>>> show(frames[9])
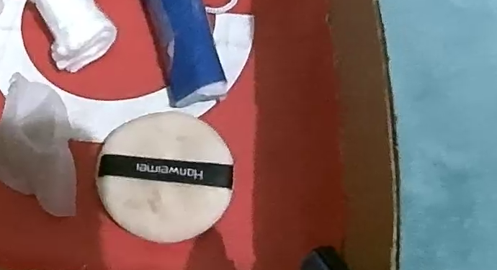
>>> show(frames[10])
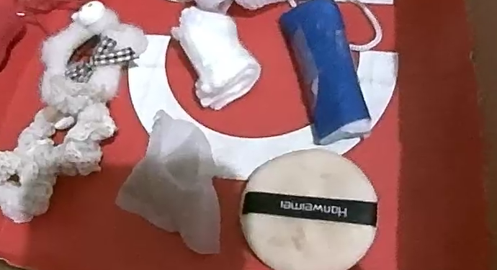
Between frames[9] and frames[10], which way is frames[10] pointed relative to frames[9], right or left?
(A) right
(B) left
(B)

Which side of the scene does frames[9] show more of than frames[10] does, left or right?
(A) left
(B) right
(B)

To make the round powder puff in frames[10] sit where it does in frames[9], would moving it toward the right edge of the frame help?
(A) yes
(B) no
(B)

